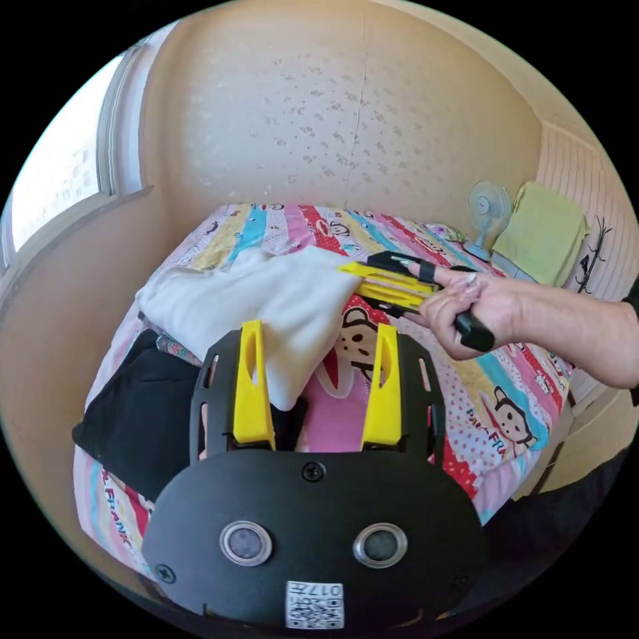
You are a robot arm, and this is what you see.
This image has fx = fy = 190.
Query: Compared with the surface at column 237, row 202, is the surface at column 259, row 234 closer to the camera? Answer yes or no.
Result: Yes.
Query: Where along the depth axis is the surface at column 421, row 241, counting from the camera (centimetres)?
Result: 110.9 cm.
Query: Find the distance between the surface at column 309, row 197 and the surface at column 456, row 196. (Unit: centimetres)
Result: 144.9 cm.
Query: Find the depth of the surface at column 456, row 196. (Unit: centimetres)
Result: 129.8 cm.
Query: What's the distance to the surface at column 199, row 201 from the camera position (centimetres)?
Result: 107.3 cm.
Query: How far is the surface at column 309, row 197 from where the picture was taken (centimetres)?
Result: 125.2 cm.
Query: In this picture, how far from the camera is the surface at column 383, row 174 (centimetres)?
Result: 117.0 cm.
